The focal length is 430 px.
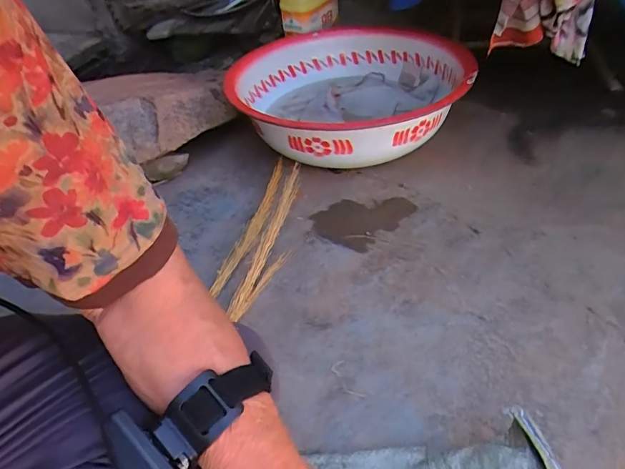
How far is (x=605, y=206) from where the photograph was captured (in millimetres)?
582

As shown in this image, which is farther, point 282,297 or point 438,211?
point 438,211

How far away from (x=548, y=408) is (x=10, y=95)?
45.9 cm

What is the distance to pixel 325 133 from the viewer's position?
1.917ft

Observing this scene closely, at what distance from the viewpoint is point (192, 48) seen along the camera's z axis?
106.7 cm

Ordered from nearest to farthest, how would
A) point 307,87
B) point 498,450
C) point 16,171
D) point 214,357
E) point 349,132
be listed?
point 16,171
point 214,357
point 498,450
point 349,132
point 307,87

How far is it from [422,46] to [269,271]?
0.516m

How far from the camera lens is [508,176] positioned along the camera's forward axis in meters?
0.660

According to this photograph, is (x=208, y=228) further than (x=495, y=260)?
Yes

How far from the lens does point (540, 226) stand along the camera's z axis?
1.849 feet

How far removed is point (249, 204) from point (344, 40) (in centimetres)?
38.8

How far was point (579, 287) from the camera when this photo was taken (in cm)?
49.2

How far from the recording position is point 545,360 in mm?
425

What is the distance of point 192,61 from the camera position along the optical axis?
107.3cm

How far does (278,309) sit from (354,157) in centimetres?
25.4

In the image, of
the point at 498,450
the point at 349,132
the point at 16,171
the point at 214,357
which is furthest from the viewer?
the point at 349,132

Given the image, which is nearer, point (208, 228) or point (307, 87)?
point (208, 228)

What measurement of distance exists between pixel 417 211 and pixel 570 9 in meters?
0.295

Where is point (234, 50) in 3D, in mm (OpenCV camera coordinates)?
(-184, -436, 1018)

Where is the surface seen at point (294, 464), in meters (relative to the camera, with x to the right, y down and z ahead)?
(-0.011, 0.144, 0.270)

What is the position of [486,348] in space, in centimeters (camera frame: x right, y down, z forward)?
(17.9, 11.7, 44.2)

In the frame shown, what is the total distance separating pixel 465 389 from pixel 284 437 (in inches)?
8.39

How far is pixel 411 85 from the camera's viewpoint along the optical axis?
2.586 ft
